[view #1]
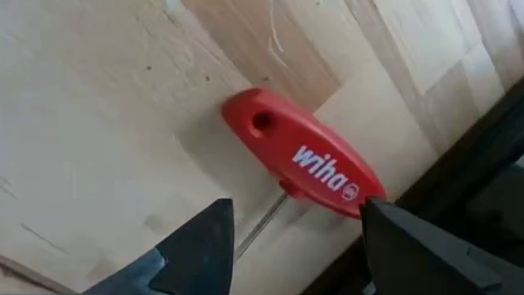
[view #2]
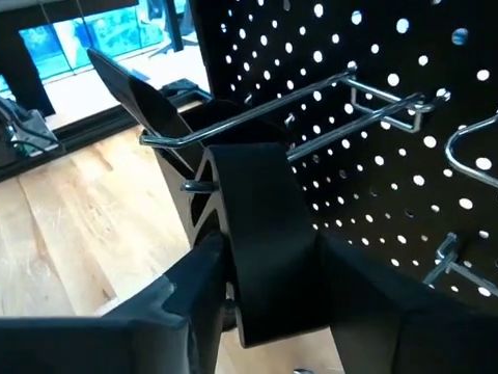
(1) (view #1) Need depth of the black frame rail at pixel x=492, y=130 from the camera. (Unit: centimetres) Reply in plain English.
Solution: The estimated depth of the black frame rail at pixel x=492, y=130 from the camera is 16.4 centimetres.
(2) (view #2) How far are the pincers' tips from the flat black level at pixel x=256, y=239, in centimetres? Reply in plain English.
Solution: The separation between the fingertips and the flat black level at pixel x=256, y=239 measures 1.5 centimetres.
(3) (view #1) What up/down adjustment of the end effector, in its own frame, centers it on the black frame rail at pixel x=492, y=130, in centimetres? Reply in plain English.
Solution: In tool coordinates, the vertical delta from the gripper's pointing axis to the black frame rail at pixel x=492, y=130 is 0.6 centimetres up.
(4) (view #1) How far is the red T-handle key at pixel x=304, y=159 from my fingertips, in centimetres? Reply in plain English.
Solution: Distance from the fingertips to the red T-handle key at pixel x=304, y=159: 2.5 centimetres.
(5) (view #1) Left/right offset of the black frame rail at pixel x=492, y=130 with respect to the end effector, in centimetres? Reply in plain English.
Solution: With respect to the gripper tips, the lateral displacement of the black frame rail at pixel x=492, y=130 is 8.7 centimetres to the right.
